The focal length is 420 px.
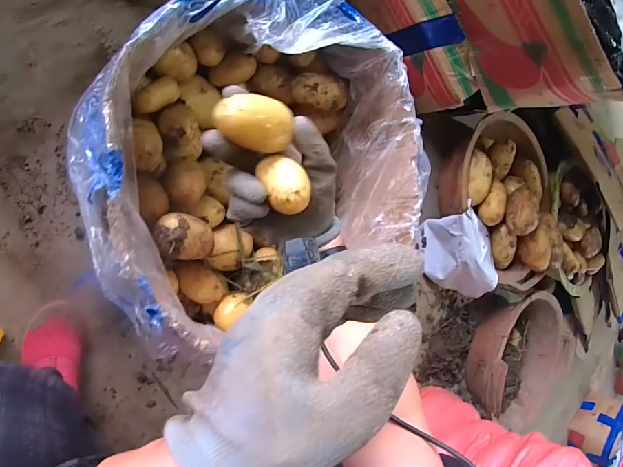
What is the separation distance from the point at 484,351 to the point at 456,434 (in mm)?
271

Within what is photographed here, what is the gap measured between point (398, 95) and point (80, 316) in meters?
0.572

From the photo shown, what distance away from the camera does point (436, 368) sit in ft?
3.184

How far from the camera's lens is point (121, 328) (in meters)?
0.608

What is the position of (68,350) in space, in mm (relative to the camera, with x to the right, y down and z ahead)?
(-361, 164, 539)

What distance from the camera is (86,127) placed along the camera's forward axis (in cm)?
45.7

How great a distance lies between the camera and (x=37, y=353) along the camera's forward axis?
514 mm

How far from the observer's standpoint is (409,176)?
0.575 m

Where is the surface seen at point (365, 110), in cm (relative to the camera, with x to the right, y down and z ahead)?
(8.3, -18.5, 61.0)

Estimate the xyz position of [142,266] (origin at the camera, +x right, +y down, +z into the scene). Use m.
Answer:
(-0.169, 0.030, 0.403)

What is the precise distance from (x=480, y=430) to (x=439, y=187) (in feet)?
1.783

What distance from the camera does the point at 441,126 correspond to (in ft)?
3.004

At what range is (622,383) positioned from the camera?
1.811m

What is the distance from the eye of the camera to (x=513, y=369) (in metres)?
1.006

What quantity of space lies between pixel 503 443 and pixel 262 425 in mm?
776

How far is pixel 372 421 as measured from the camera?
165 mm
